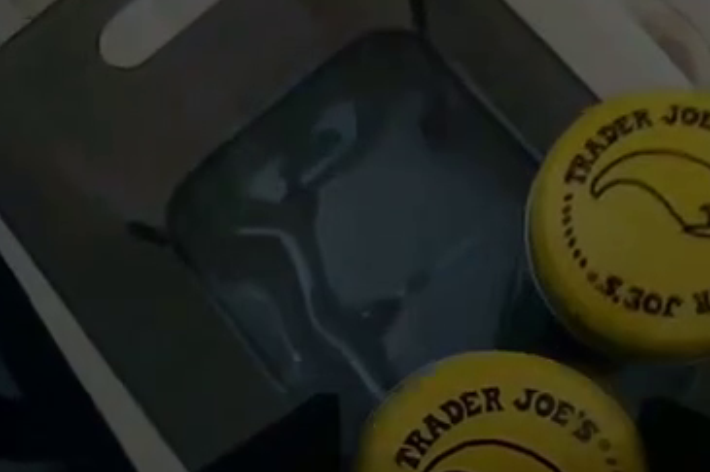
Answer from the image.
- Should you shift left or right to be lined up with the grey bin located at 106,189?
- Left!
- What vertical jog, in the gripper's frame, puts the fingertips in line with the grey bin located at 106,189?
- The grey bin located at 106,189 is 0.6 in up.
